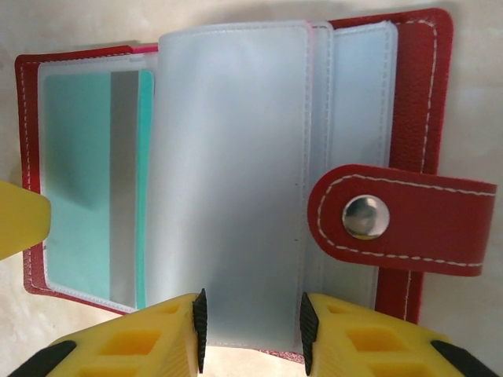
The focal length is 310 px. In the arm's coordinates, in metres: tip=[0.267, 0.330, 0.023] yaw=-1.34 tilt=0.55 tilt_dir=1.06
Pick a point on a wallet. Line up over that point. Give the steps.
Wallet: pixel (201, 159)
Where the gripper would land: (253, 308)
Gap right in the picture ≈ -0.014 m
Gap up in the picture ≈ 0.045 m
Picture right, in the arm's axes = (cos(yaw), sin(yaw)) = (cos(-1.34), sin(-1.34)) = (0.229, -0.973)
Picture up, in the arm's axes = (-sin(yaw), cos(yaw)) = (0.973, 0.229)
Move = gap right × picture right + gap up × picture up = -0.014 × (0.229, -0.973) + 0.045 × (0.973, 0.229) = (0.041, 0.024) m
Goal = tip + move = (0.267, 0.330) + (0.041, 0.024) = (0.308, 0.354) m
Distance to move = √(0.041² + 0.024²) = 0.048 m
Lined up to begin with (within 0.02 m)? 0.048 ≥ 0.02, so no
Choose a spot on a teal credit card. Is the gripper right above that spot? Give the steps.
Teal credit card: pixel (95, 133)
Where the gripper would land: (253, 308)
Gap right in the picture ≈ -0.064 m
Gap up in the picture ≈ 0.055 m
Picture right, in the arm's axes = (cos(yaw), sin(yaw)) = (cos(-1.34), sin(-1.34)) = (0.229, -0.973)
Picture up, in the arm's axes = (-sin(yaw), cos(yaw)) = (0.973, 0.229)
Move = gap right × picture right + gap up × picture up = -0.064 × (0.229, -0.973) + 0.055 × (0.973, 0.229) = (0.039, 0.075) m
Goal = tip + move = (0.267, 0.330) + (0.039, 0.075) = (0.306, 0.405) m
Distance to move = √(0.039² + 0.075²) = 0.085 m
Lined up (within 0.02 m)? 0.085 ≥ 0.02, so no
